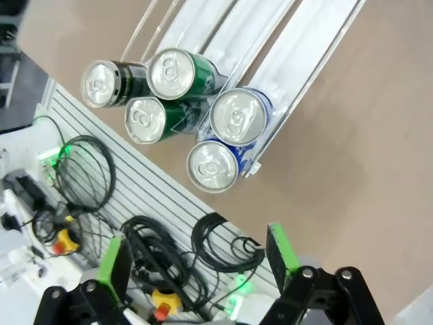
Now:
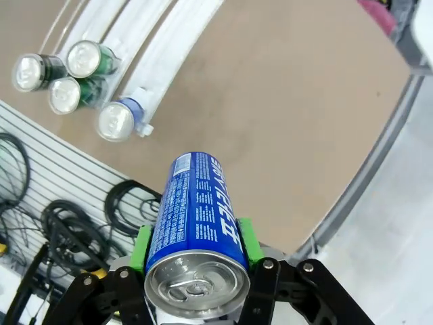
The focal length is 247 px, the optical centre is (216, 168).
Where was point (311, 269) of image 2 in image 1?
on the gripper
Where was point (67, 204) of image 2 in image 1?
[152, 222]
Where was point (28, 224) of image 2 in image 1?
[105, 231]
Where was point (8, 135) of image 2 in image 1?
[94, 139]
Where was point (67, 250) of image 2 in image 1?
[142, 267]
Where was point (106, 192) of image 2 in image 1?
[197, 219]
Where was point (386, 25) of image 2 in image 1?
out of view
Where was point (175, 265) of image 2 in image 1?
out of view
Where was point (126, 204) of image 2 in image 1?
[217, 236]
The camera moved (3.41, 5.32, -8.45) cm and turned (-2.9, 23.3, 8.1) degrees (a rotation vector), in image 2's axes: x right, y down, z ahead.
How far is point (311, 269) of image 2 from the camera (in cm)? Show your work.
Match in image 1: it moves with the camera, so can't triangulate
Depth by eye ≈ 9.3 cm
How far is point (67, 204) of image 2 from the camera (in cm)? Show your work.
Match in image 1: (152, 222)
Lens distortion: too large to triangulate
Depth by eye ≈ 60.6 cm
